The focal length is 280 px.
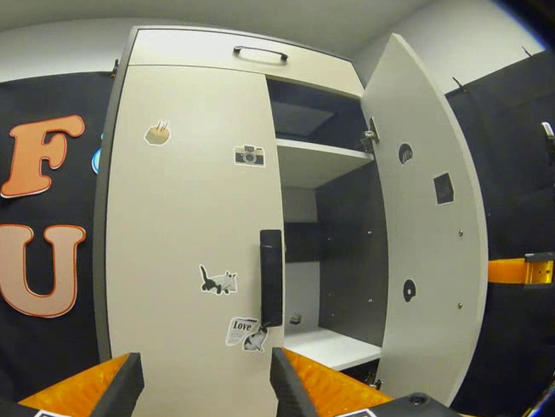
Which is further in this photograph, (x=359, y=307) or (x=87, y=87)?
(x=87, y=87)

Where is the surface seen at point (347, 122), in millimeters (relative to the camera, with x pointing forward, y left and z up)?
(639, -185, 242)

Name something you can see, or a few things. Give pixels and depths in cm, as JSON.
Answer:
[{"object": "handle", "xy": [260, 52], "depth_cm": 50.9}]

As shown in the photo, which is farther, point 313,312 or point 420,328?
point 313,312

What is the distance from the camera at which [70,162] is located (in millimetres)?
643

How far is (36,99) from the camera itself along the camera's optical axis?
0.628 m

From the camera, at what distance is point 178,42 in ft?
1.436

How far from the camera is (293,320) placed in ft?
2.308

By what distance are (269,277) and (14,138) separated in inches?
37.16

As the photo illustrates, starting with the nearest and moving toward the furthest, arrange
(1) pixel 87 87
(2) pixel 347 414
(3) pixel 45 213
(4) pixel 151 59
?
(2) pixel 347 414
(4) pixel 151 59
(3) pixel 45 213
(1) pixel 87 87

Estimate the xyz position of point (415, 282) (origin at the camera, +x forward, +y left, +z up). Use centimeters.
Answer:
(42.5, -25.4, -13.6)

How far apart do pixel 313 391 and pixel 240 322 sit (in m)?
0.283

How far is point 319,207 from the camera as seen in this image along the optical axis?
2.544 ft

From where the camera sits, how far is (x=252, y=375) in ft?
1.123

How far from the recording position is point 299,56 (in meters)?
0.554

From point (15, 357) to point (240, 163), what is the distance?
941 millimetres

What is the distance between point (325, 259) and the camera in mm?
736

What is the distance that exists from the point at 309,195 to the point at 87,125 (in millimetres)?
758
